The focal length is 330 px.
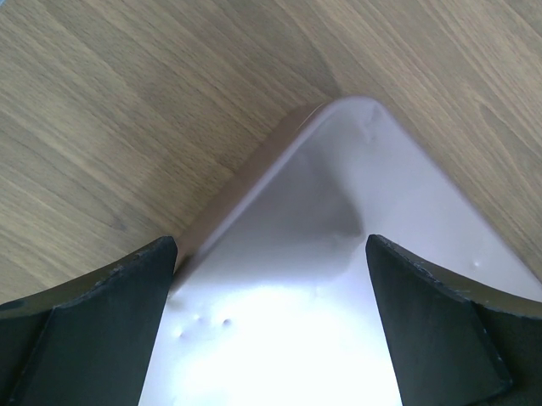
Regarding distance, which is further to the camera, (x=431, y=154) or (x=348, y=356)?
(x=431, y=154)

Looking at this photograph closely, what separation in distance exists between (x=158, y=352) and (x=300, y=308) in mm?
65

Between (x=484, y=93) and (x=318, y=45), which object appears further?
(x=484, y=93)

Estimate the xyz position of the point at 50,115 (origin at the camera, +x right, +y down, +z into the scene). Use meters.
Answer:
(-0.120, -0.047, 0.180)

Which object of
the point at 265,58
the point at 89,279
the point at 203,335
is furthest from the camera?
the point at 265,58

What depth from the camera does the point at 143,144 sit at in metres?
0.193

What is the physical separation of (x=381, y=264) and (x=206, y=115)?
129 mm

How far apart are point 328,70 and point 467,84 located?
103 mm

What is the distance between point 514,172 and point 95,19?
0.299 meters

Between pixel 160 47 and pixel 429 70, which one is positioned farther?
pixel 429 70

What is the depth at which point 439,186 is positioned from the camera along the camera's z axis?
6.42 inches

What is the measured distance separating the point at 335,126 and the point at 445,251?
0.090 metres

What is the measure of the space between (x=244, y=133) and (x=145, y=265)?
0.361 ft

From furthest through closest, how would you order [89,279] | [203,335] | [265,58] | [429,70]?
[429,70] → [265,58] → [203,335] → [89,279]

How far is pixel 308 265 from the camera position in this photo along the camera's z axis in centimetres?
15.2

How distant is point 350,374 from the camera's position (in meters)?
0.174

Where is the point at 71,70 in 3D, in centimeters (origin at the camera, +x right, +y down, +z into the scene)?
(-10.7, -7.1, 17.8)

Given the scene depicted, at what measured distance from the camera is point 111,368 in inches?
3.69

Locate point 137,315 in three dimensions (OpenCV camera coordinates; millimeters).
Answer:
(-45, 38, 111)

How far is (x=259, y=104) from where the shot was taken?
0.660ft

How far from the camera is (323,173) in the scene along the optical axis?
0.482 feet

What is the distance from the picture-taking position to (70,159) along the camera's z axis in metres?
0.187

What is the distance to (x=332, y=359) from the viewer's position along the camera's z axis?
0.551ft
